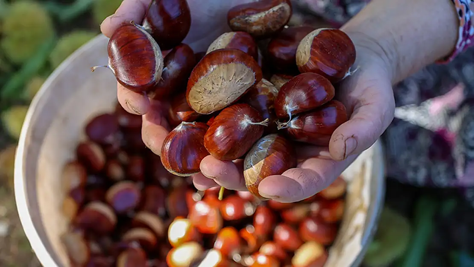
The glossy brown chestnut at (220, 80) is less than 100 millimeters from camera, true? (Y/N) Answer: N
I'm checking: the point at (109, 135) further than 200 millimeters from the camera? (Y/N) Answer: Y
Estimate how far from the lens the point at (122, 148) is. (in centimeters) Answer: I'd estimate 40.9 centimeters.
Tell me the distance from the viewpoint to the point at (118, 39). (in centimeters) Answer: The point at (118, 39) sits about 28.4 centimeters away.
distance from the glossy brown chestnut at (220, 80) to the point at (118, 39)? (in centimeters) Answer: Best guess: 4.9 centimeters.
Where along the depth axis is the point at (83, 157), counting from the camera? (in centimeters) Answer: I'd estimate 39.2 centimeters.
